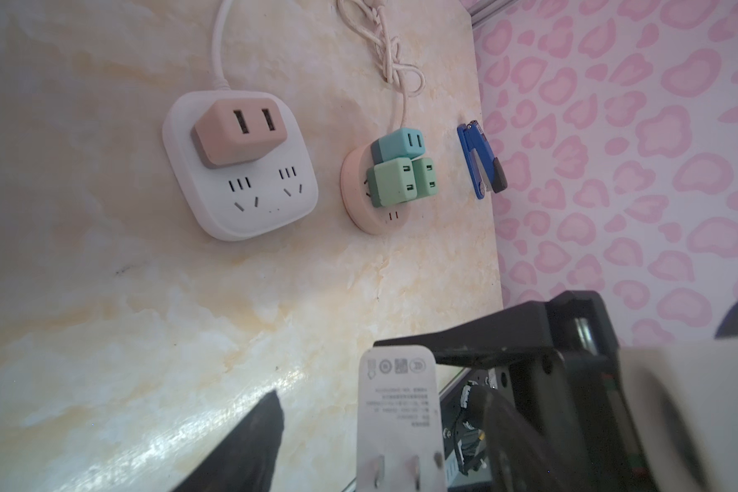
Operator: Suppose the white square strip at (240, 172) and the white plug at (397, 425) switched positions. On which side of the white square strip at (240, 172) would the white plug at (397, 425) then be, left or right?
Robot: left
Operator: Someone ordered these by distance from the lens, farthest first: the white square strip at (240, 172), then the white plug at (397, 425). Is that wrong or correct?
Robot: correct
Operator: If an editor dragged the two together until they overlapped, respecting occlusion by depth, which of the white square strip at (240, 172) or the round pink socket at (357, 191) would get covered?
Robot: the round pink socket
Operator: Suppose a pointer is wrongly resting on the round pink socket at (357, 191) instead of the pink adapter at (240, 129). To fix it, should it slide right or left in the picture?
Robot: left
